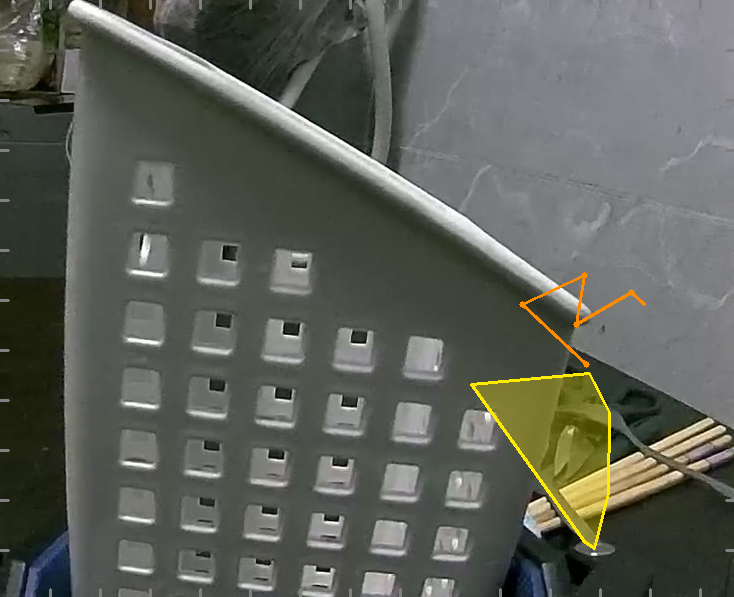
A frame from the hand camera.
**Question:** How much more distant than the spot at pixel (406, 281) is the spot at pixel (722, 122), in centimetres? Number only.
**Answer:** 42.7

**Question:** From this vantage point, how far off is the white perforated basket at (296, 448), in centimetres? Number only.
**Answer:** 9.7

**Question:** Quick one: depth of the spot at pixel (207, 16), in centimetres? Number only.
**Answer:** 71.3

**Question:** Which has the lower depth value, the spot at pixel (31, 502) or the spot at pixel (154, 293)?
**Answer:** spot at pixel (154, 293)

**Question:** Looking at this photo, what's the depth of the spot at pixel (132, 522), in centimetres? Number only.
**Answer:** 9.9

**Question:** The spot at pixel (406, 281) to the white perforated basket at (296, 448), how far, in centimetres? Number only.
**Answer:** 2.6

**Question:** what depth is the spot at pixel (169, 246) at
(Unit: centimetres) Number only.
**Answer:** 9.0

